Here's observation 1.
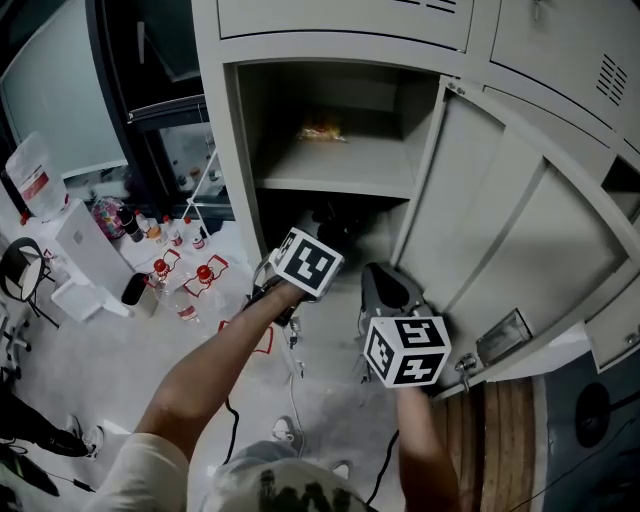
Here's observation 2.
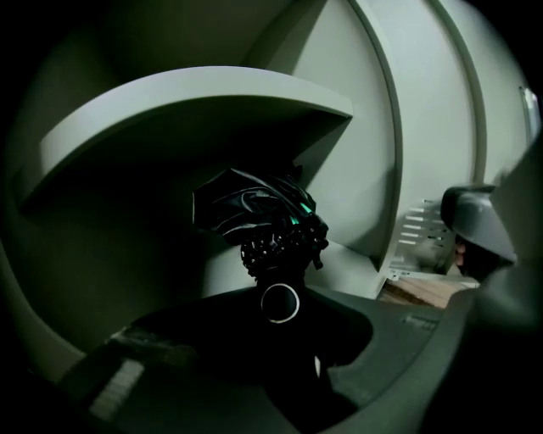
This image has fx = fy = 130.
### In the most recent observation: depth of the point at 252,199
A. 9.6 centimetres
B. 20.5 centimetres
A.

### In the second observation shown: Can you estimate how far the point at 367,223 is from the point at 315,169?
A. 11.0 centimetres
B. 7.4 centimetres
A.

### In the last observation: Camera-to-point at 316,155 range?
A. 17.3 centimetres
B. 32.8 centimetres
A.

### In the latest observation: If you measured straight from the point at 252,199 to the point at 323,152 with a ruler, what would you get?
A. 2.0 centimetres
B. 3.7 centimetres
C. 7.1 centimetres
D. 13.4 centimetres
D.

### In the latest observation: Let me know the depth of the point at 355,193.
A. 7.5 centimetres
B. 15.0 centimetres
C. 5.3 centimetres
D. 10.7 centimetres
B.

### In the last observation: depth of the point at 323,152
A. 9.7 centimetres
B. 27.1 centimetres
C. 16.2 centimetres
C.

